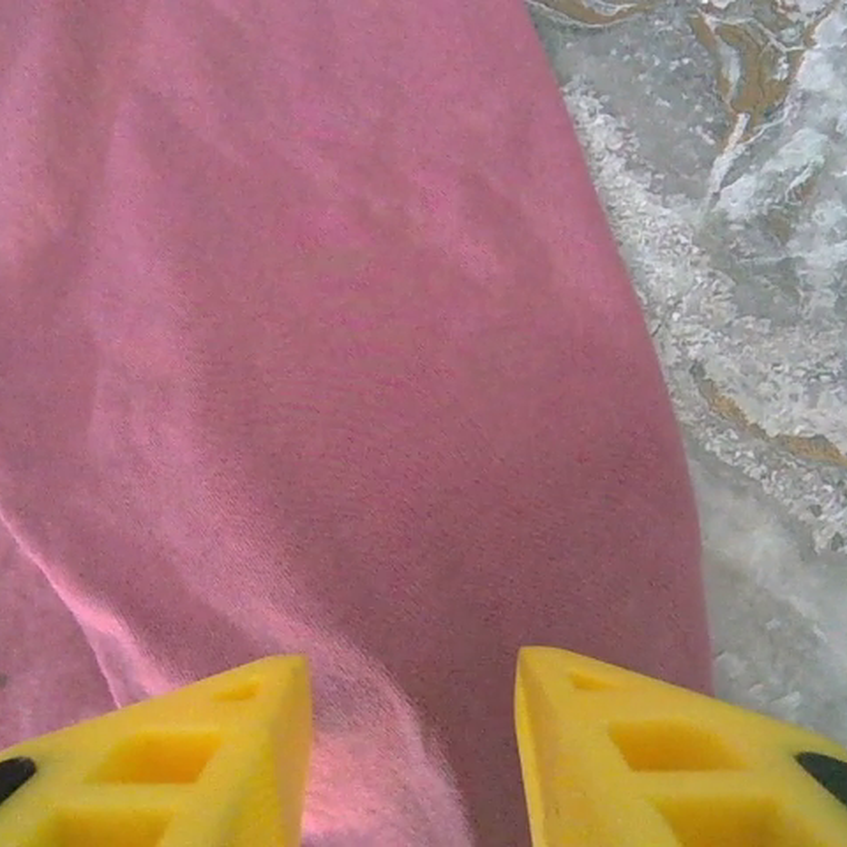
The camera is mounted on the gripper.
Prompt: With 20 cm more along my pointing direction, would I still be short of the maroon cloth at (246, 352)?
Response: No.

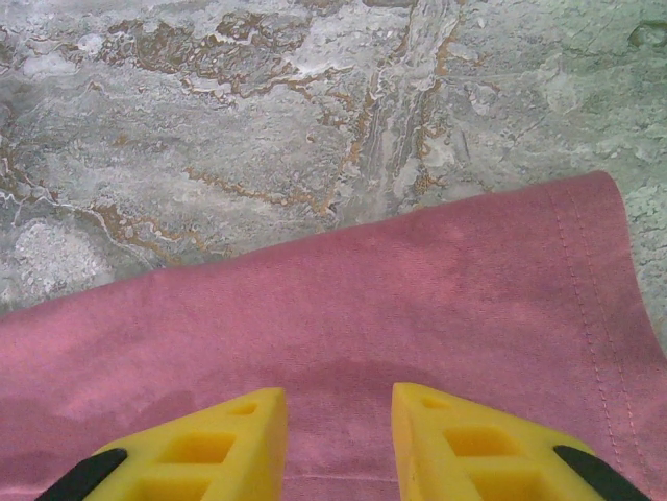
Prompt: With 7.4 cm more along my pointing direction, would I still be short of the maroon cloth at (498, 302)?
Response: No.

